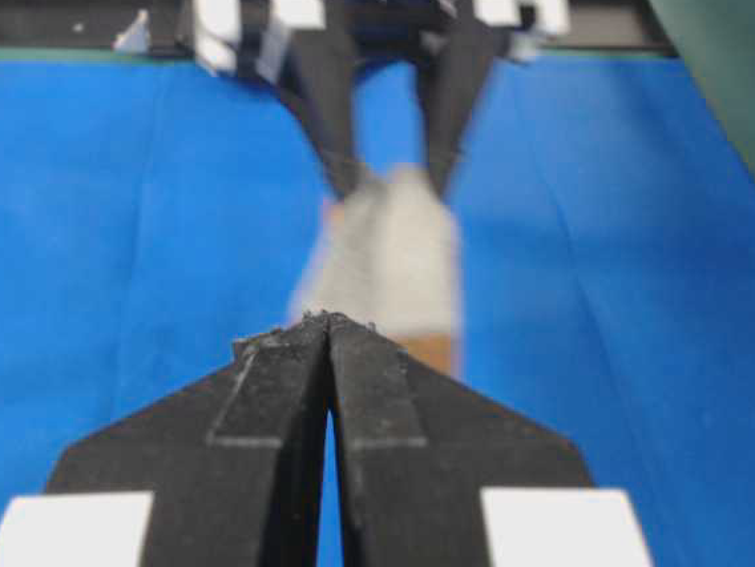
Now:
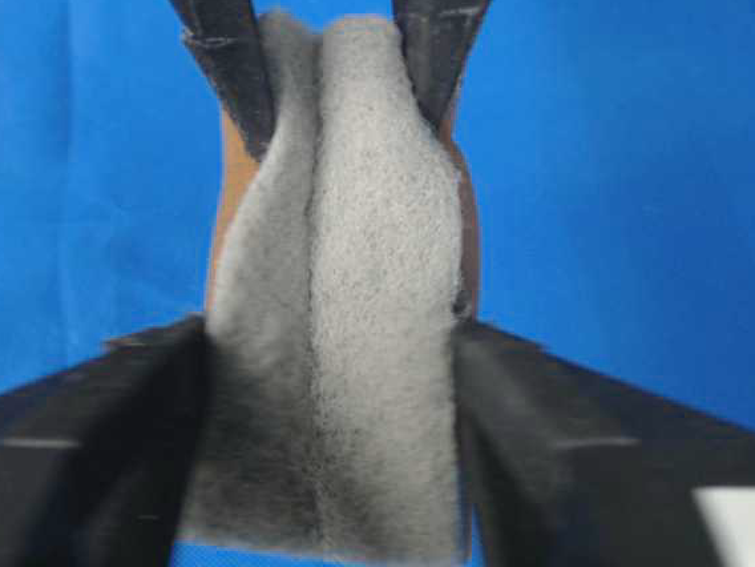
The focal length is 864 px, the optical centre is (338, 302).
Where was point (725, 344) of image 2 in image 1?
[545, 419]
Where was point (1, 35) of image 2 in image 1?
[90, 214]
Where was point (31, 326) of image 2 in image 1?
[90, 375]
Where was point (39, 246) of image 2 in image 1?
[101, 331]
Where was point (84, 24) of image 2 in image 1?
[147, 214]
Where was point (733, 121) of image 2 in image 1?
[558, 303]
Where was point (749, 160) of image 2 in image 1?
[567, 324]
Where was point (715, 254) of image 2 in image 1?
[542, 372]
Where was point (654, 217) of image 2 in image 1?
[506, 349]
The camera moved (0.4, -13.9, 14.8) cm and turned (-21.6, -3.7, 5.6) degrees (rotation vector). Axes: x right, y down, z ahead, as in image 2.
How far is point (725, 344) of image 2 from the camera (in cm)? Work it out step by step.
Match in image 1: (545, 419)
Lens distortion: small
Without the rotation = (545, 419) rotated by (21.6, 3.7, -5.6) degrees = (606, 63)
Parallax in y = 63 - 344 = -281 px
Pixels from centre = 63 - 302 = -239 px
Depth = (focal length * move down - pixels from centre * move ahead) / parallax = (864 * (-13.9) - (-239) * 14.8) / (-281) = (-12009.6 - (-3537.2)) / (-281) = -8472.4 / (-281) = 30.2 cm
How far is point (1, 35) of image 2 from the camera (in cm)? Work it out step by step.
Match in image 1: (90, 214)
Lens distortion: small
Without the rotation = (90, 214) rotated by (21.6, 3.7, -5.6) degrees = (100, -115)
Parallax in y = -115 - 35 = -150 px
Pixels from centre = -115 - 302 = -417 px
Depth = (focal length * move down - pixels from centre * move ahead) / parallax = (864 * (-13.9) - (-417) * 14.8) / (-150) = (-12009.6 - (-6171.6)) / (-150) = -5838 / (-150) = 38.9 cm
